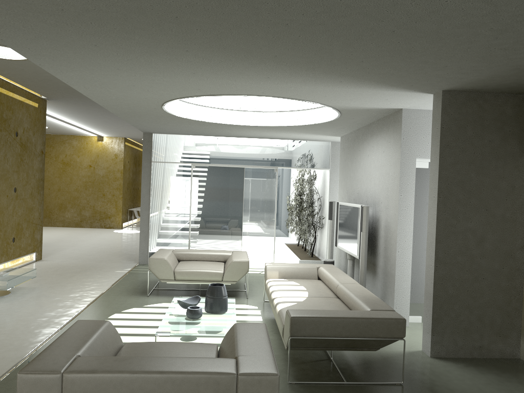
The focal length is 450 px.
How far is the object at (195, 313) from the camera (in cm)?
497.0
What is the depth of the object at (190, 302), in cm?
534.7
